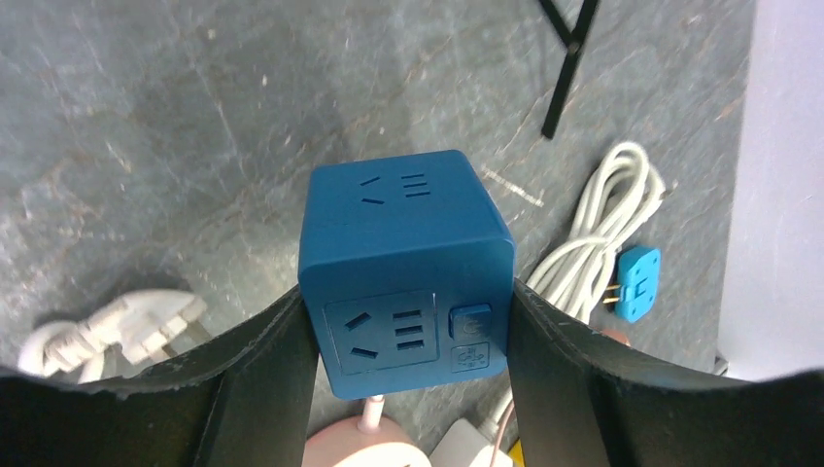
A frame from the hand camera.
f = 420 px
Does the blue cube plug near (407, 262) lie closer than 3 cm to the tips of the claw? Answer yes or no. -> No
